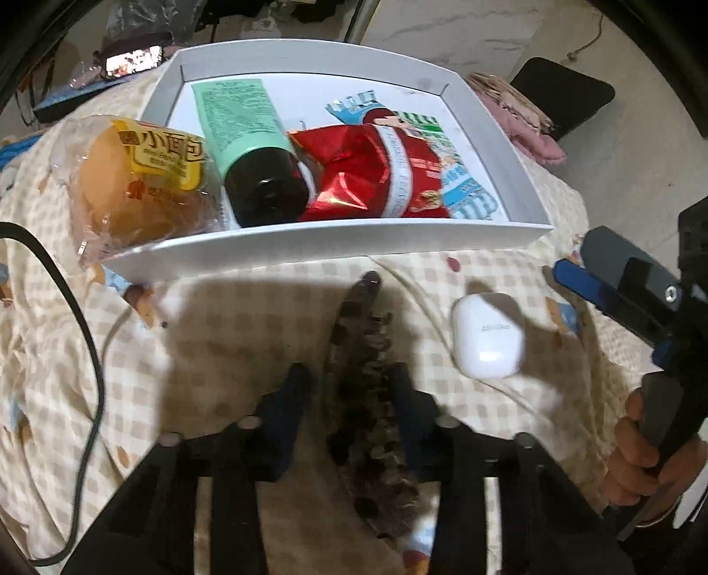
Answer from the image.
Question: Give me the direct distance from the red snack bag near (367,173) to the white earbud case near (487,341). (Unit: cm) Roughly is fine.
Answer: 10

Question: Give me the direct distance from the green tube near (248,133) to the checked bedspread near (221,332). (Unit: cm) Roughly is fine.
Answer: 9

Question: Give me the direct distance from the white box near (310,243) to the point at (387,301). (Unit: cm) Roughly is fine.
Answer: 5

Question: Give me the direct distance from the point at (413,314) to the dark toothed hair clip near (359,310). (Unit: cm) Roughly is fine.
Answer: 3

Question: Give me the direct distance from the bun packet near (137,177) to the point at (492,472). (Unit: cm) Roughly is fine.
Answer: 15

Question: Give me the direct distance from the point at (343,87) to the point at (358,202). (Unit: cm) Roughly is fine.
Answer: 16

